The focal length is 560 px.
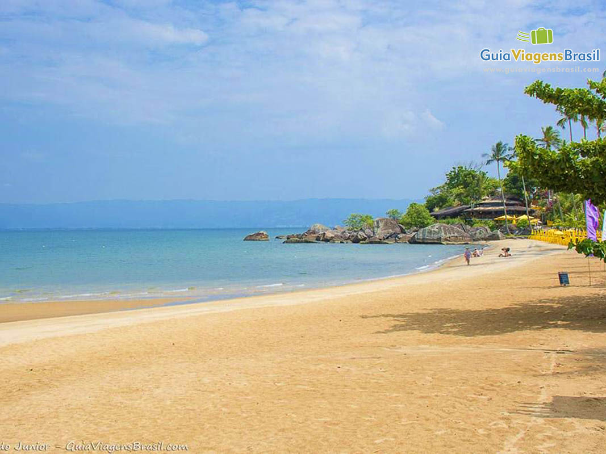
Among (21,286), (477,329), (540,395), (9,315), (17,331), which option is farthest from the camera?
(21,286)

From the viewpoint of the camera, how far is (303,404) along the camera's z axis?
6.31 m

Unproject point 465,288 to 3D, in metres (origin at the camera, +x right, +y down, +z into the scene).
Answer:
(5.65, 2.13, 19.58)

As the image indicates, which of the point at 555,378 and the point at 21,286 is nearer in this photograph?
the point at 555,378

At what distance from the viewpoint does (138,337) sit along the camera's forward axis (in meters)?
11.8

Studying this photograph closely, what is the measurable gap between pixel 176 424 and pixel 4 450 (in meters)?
1.62

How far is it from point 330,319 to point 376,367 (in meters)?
5.46

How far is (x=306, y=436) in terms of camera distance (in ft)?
17.3

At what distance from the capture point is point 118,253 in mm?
63623

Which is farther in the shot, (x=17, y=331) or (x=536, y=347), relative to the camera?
(x=17, y=331)

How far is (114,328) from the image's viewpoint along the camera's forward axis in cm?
1327

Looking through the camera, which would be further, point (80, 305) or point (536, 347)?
point (80, 305)

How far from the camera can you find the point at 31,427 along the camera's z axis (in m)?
6.01

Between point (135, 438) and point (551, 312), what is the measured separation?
9.76m

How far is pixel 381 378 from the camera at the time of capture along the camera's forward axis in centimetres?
730

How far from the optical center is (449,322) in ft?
38.6

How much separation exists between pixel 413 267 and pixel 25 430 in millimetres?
34509

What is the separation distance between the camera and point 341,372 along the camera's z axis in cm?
775

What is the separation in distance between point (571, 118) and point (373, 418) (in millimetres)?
43975

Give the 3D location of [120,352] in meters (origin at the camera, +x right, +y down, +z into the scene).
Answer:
(-3.38, 2.33, 10.31)

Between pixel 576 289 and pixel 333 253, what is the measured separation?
42.5 meters

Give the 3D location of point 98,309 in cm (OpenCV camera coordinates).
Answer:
(-714, 289, 1948)

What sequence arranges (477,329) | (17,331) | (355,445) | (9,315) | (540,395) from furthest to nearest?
(9,315)
(17,331)
(477,329)
(540,395)
(355,445)
